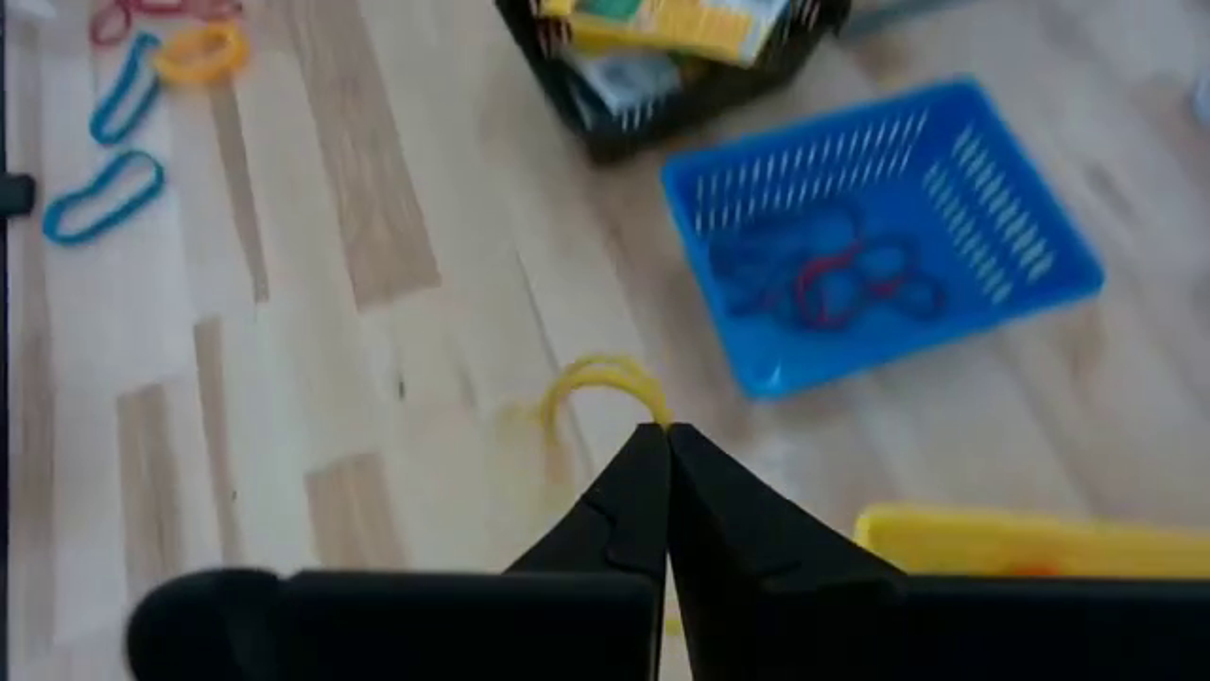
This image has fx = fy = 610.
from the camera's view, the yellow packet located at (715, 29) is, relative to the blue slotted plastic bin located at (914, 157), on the left.
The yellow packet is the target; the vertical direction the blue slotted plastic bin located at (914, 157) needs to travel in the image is up.
